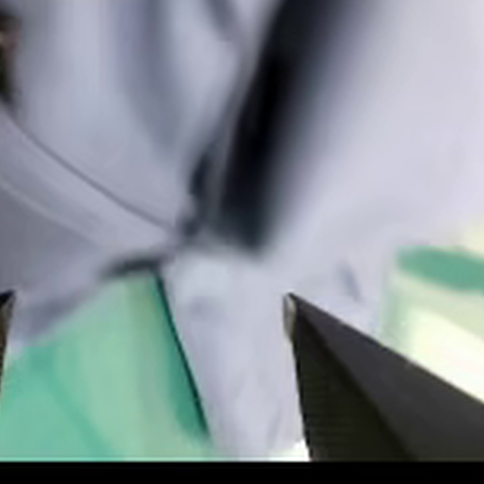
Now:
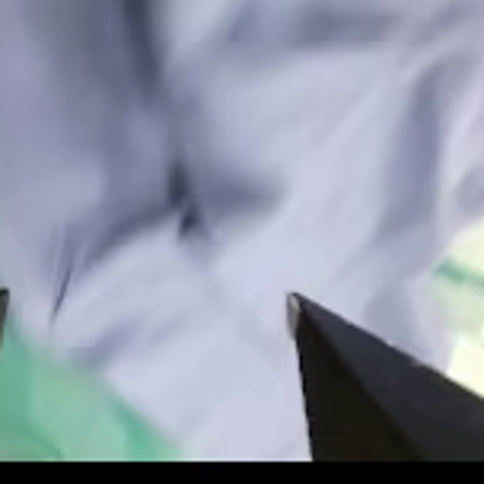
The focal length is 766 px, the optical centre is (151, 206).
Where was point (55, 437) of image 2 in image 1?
out of view
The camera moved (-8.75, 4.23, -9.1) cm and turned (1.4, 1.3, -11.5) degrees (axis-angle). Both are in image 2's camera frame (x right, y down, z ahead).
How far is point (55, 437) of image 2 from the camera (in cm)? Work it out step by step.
Match in image 1: out of view, so can't triangulate
Estimated depth ≈ 32.5 cm
